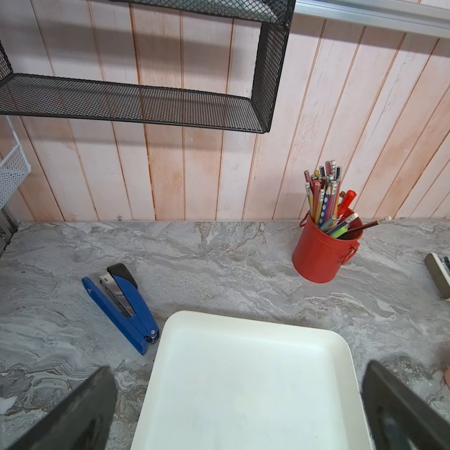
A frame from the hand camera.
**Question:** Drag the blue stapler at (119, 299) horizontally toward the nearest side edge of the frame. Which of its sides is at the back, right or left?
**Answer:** Right.

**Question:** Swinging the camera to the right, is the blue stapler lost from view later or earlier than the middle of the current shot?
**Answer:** Earlier.

